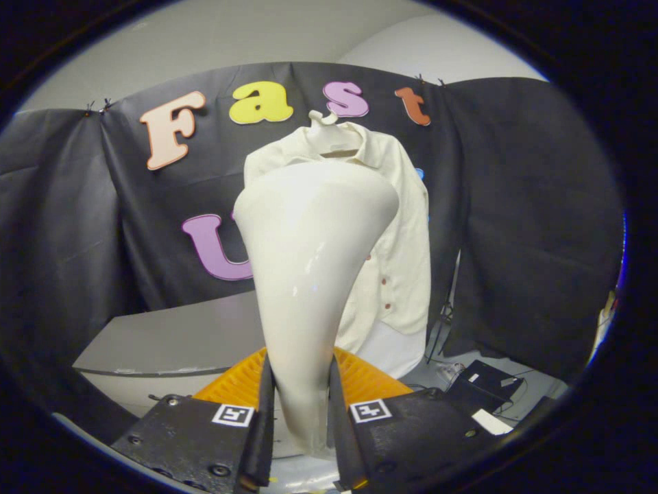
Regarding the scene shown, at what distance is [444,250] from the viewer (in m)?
0.962

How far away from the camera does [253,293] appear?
0.572m

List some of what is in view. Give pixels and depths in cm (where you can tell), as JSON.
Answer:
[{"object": "hanger", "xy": [328, 134]}, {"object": "orange basket", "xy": [366, 380], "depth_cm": 8.9}, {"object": "grey tabletop", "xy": [167, 339], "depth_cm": 35.4}]

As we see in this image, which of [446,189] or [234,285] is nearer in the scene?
[234,285]

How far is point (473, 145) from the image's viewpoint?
76.1 cm

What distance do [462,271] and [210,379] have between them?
4.191 ft

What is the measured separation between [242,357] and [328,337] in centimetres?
29.7

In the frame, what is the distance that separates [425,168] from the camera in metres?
0.841

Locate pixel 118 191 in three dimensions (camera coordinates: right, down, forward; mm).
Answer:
(-697, -233, 482)

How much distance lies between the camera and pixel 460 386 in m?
0.719

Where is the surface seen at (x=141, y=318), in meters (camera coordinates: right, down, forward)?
(-0.520, 0.229, 0.436)

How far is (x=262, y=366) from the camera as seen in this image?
3.97 inches

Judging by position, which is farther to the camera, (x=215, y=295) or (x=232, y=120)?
(x=215, y=295)

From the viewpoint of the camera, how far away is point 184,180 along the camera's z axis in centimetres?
59.6

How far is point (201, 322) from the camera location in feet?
1.416

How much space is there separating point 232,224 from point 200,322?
0.399 m

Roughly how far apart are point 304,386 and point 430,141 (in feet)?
3.460

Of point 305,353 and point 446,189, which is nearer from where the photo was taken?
point 305,353
